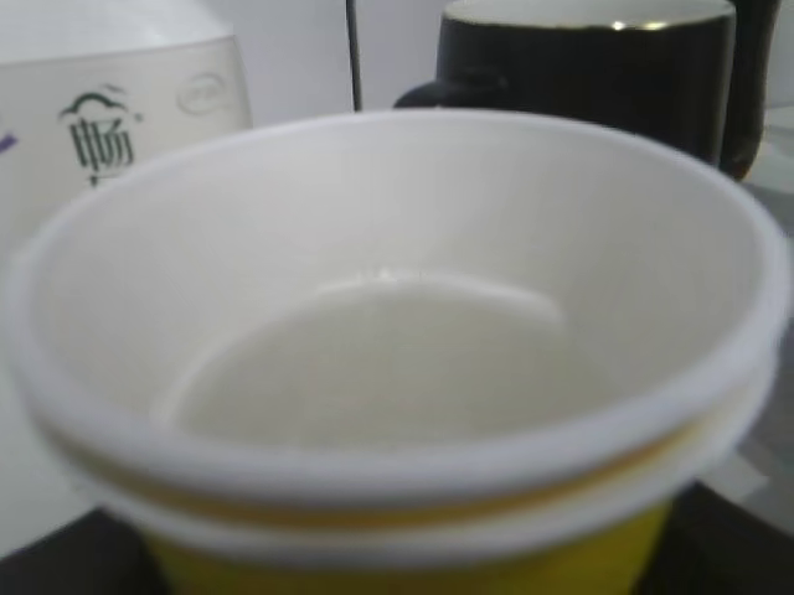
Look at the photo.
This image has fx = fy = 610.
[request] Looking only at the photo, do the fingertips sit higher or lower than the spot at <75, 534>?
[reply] Higher
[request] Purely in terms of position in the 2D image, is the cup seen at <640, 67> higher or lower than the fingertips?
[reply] Higher
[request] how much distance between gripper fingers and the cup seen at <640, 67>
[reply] Roughly 106 mm
